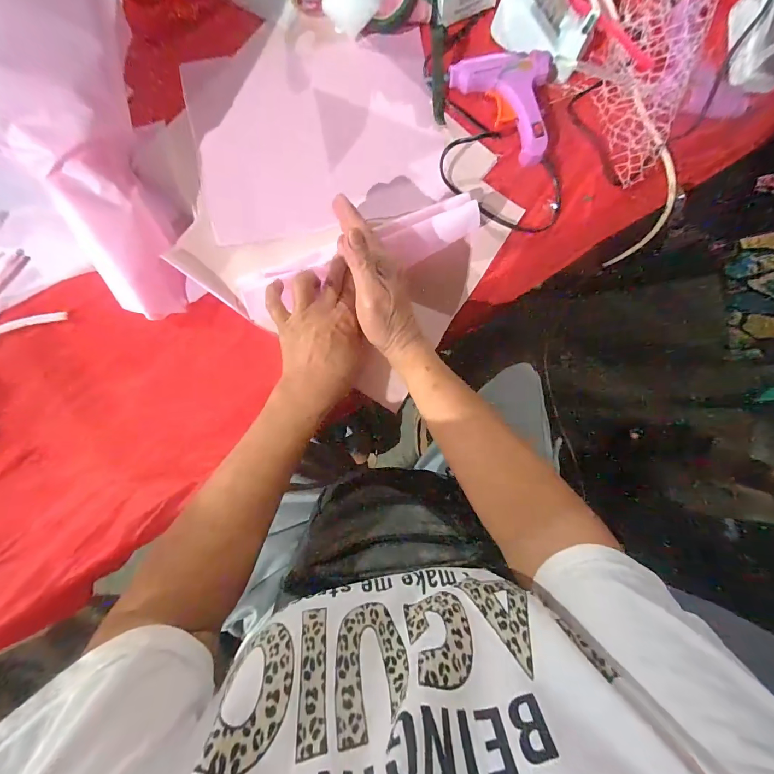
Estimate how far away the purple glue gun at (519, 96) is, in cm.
38.6
